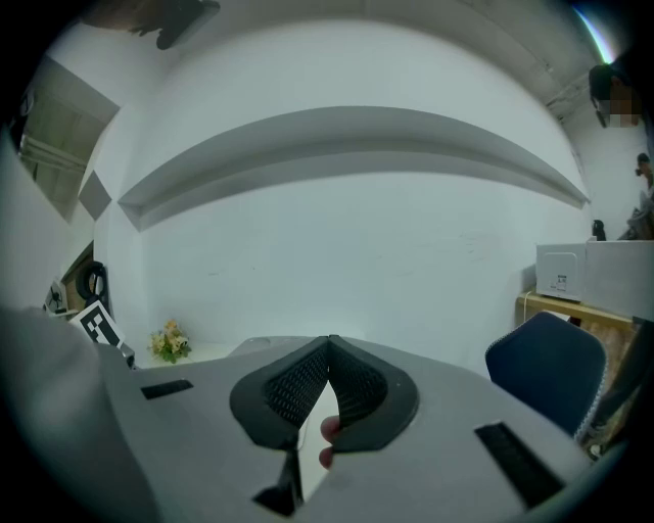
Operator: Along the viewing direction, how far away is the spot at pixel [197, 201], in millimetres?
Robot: 506
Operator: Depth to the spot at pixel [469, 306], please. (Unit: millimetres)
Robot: 498
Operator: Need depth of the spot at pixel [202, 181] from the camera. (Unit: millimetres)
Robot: 504
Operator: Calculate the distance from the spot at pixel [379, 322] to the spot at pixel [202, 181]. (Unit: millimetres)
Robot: 898
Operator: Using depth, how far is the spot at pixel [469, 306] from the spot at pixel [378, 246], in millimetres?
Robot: 485
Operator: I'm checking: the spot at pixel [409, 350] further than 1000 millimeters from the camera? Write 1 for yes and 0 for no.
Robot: 0
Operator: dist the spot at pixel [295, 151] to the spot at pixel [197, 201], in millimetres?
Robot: 451
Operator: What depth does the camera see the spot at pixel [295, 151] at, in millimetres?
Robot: 499
